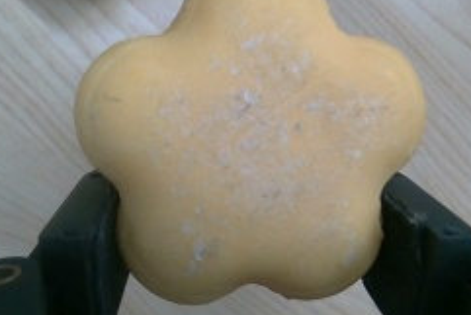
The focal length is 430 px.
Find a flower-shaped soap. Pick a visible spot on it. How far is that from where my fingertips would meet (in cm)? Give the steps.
Where the fingertips would meet: at (249, 206), depth ≈ 11.2 cm
Flower-shaped soap: at (249, 112), depth ≈ 6.7 cm
Ahead = object depth - fingertip depth = 6.7 - 11.2 = -4.5 cm
Right of the fingertips ≈ -0.4 cm
Down from the fingertips ≈ -1.7 cm
Distance = sqrt(ahead^2 + right^2 + down^2) = sqrt((-4.5)^2 + (-0.4)^2 + (-1.7)^2) = 4.8 cm
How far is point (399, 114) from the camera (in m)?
0.071
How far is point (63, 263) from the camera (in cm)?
6.6
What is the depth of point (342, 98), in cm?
6.9
